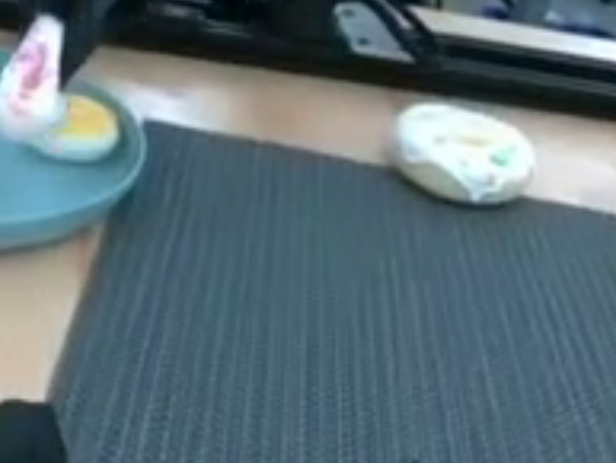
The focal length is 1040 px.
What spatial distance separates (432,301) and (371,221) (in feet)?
0.229

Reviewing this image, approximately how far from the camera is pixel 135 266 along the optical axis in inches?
17.72

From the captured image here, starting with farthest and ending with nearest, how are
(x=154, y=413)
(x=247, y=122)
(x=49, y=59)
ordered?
(x=247, y=122), (x=49, y=59), (x=154, y=413)

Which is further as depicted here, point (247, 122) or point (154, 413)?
point (247, 122)

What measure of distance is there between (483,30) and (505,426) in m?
0.489

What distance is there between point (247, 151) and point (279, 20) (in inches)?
5.65

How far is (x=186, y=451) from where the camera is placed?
359 mm

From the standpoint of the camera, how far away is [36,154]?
0.501 meters

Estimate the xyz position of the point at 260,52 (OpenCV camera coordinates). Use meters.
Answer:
(-0.033, -0.116, 0.675)

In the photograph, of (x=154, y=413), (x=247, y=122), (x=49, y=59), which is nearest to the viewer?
(x=154, y=413)

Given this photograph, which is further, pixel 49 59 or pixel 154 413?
pixel 49 59

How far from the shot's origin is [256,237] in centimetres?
49.6

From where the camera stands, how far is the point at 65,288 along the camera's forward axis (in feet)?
1.392

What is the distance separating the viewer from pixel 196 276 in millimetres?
454

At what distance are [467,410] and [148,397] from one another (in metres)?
0.129

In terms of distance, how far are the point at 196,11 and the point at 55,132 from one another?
0.673ft

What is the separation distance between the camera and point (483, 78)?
2.327 ft

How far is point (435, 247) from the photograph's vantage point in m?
0.526

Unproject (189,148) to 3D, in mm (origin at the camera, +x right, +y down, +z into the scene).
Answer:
(-65, -45, 558)

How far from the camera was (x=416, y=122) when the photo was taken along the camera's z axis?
0.585 m

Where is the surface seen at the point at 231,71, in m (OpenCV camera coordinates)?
(-0.051, -0.102, 0.664)

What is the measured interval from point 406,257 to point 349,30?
24.6cm
